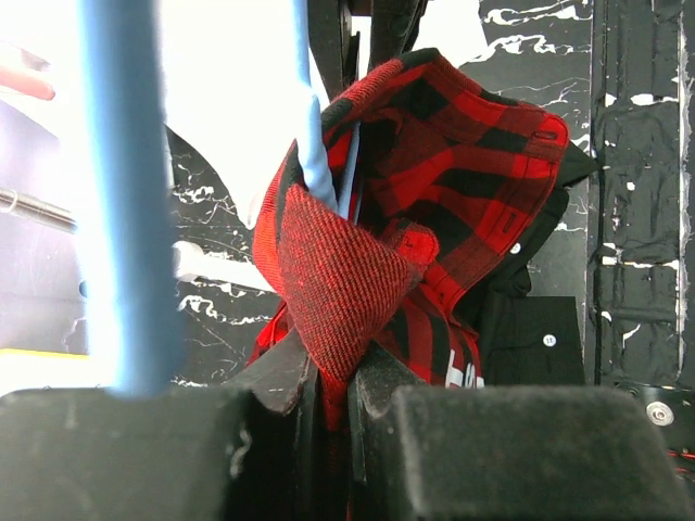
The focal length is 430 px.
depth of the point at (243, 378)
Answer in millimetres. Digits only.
85
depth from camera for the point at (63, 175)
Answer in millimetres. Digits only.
664
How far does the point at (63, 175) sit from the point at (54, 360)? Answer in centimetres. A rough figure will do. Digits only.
29
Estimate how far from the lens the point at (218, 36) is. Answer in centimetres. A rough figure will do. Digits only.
56
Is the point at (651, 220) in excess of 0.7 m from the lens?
No.
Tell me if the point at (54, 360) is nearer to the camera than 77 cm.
Yes.
